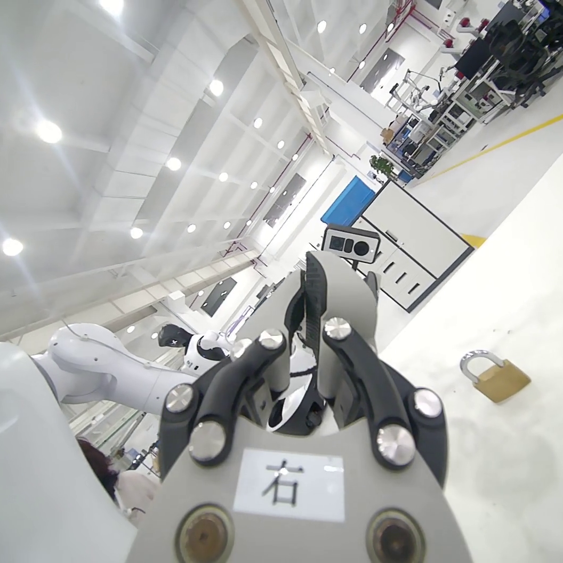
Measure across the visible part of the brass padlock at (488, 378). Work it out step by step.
Real span ≈ 4.2 cm
Opposite edges: (479, 391), (504, 359)
Apparent span = √((504 − 479)² + (391 − 359)²) = 41 px
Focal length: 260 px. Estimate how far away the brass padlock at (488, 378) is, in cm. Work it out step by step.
Depth = focal length × real span ÷ apparent span = 260 × 4.2 ÷ 41 = 26.6 cm
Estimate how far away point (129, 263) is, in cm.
417.0
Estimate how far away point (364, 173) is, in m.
5.669
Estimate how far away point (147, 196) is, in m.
3.784
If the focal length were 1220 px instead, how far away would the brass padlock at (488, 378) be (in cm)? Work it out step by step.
Depth = focal length × real span ÷ apparent span = 1220 × 4.2 ÷ 41 = 125.0 cm
